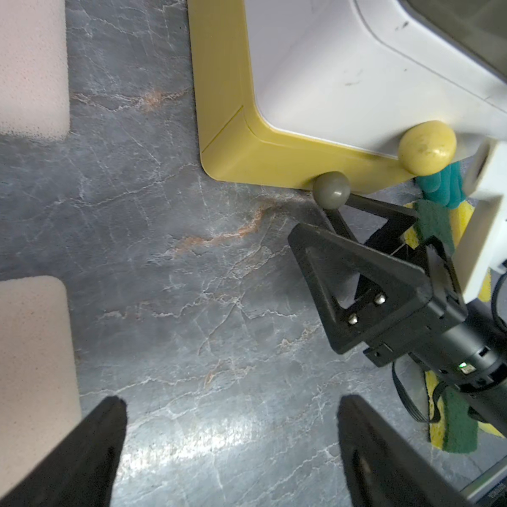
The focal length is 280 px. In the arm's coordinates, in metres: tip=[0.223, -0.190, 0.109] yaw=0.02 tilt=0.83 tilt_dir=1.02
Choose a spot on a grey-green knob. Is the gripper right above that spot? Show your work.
Grey-green knob: at (332, 189)
Spot straight below the gripper: (146, 365)
Error right in the picture ≈ 0.112 m
Error up in the picture ≈ 0.112 m
Picture right, in the arm's axes = (cos(yaw), sin(yaw)) = (cos(0.02), sin(0.02)) = (1.000, 0.020)
Picture up, in the arm's axes = (-sin(yaw), cos(yaw)) = (-0.020, 1.000)
Move = error right × picture right + error up × picture up = 0.112 × (1.000, 0.020) + 0.112 × (-0.020, 1.000) = (0.110, 0.114) m
New position = tip + move = (0.223, -0.190) + (0.110, 0.114) = (0.333, -0.076) m
Distance to move = √(0.110² + 0.114²) = 0.158 m
Lined up (within 0.02 m)? 0.158 ≥ 0.02, so no
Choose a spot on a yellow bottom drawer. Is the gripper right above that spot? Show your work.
Yellow bottom drawer: at (256, 161)
Spot straight below the gripper: (146, 365)
Error right in the picture ≈ 0.052 m
Error up in the picture ≈ 0.120 m
Picture right, in the arm's axes = (cos(yaw), sin(yaw)) = (cos(0.02), sin(0.02)) = (1.000, 0.020)
Picture up, in the arm's axes = (-sin(yaw), cos(yaw)) = (-0.020, 1.000)
Move = error right × picture right + error up × picture up = 0.052 × (1.000, 0.020) + 0.120 × (-0.020, 1.000) = (0.050, 0.121) m
New position = tip + move = (0.223, -0.190) + (0.050, 0.121) = (0.273, -0.069) m
Distance to move = √(0.050² + 0.121²) = 0.131 m
Lined up (within 0.02 m)? 0.131 ≥ 0.02, so no
